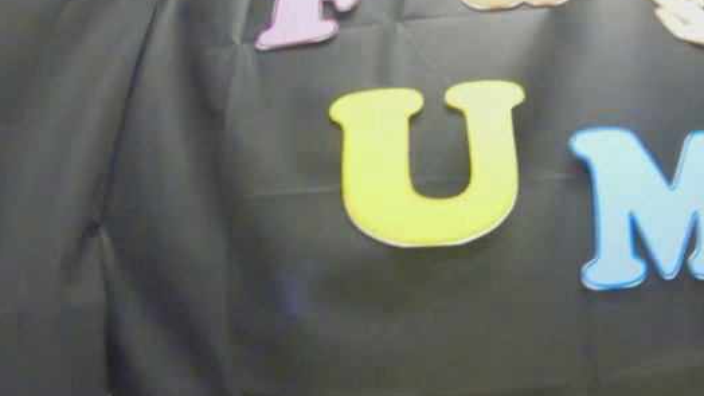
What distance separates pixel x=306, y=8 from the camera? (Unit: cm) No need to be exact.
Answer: Around 93 cm
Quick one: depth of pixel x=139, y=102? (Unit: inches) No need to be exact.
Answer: Around 37 in
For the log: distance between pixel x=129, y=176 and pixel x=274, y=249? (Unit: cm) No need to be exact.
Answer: Around 41 cm
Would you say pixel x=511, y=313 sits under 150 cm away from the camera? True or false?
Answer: True
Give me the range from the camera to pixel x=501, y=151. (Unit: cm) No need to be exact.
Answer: Around 72 cm
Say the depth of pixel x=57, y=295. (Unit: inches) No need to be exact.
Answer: Around 26 in
